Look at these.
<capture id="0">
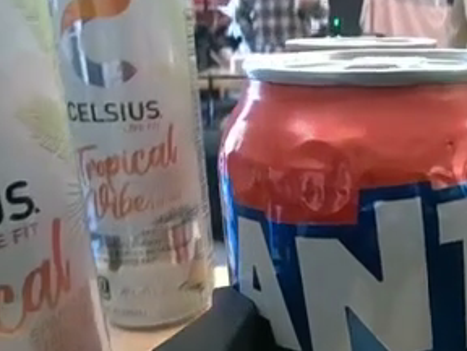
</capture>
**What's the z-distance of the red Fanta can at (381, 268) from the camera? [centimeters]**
roughly 7.9 centimeters

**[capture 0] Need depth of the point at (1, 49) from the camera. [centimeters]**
roughly 10.5 centimeters

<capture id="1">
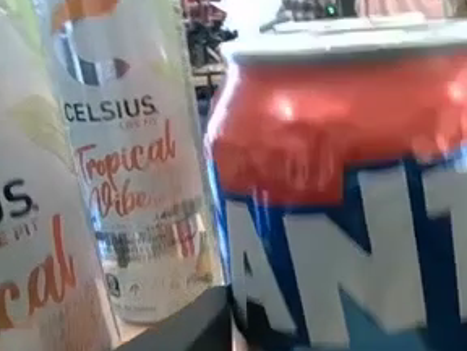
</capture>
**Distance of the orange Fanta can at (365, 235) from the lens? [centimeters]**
roughly 8.1 centimeters

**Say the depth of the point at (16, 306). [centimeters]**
roughly 11.0 centimeters

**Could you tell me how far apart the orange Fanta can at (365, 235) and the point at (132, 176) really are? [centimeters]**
roughly 15.8 centimeters

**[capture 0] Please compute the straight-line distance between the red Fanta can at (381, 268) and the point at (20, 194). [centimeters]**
roughly 7.1 centimeters

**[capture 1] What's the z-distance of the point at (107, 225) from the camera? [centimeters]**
roughly 23.5 centimeters

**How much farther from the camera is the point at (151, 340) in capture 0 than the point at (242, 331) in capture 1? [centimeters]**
13.4 centimeters

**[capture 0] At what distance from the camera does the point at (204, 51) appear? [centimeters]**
roughly 333.4 centimeters

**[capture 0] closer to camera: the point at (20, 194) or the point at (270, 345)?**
the point at (270, 345)

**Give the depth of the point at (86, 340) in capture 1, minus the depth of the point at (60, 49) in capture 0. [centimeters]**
-9.7 centimeters

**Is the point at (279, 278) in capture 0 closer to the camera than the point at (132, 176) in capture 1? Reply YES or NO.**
YES

